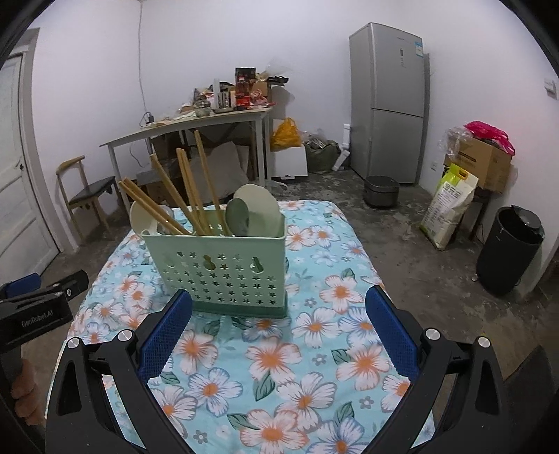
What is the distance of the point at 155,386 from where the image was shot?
188mm

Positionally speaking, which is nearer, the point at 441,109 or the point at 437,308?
the point at 437,308

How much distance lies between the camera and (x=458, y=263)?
96.2 cm

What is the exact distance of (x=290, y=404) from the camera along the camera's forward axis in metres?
0.185

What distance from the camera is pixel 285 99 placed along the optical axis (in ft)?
6.698

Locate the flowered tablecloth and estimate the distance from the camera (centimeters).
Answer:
(314, 349), 24.5 centimeters

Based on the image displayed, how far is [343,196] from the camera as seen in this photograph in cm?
173.3

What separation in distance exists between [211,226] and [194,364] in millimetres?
190

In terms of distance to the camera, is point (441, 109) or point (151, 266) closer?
point (151, 266)

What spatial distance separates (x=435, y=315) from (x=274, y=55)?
8.551 feet

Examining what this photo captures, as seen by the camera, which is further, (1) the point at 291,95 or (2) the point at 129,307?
(1) the point at 291,95

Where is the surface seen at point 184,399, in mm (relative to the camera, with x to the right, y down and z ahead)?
(-111, 202, 180)

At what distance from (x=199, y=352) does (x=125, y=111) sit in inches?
105.23

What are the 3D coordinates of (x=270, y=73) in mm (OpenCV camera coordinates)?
(-61, -1579, 1731)

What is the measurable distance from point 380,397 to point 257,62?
261.3cm

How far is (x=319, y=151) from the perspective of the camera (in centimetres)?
202.6

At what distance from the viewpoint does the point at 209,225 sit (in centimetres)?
28.4

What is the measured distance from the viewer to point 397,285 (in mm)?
917
